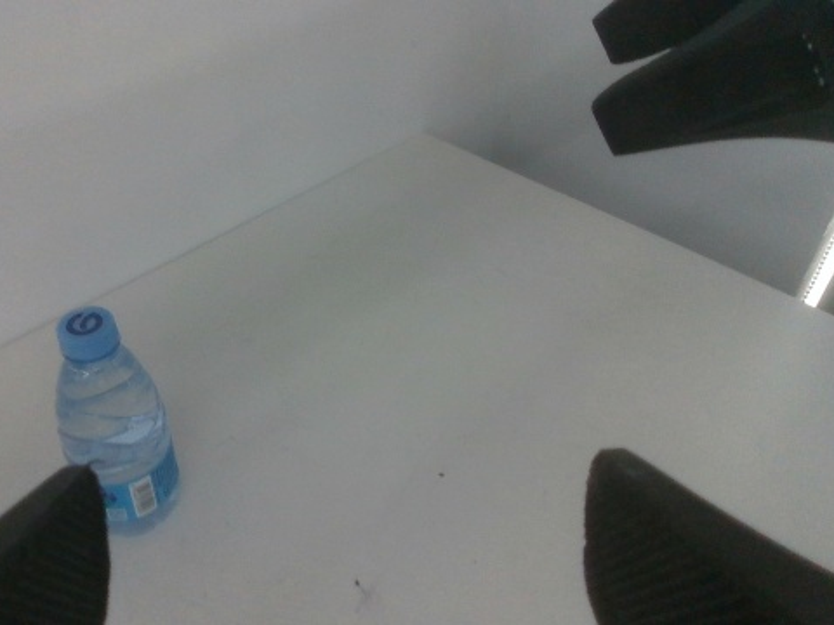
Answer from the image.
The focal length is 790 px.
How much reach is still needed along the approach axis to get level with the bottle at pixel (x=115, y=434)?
That'd be 0.30 m.
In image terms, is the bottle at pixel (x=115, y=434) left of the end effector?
yes
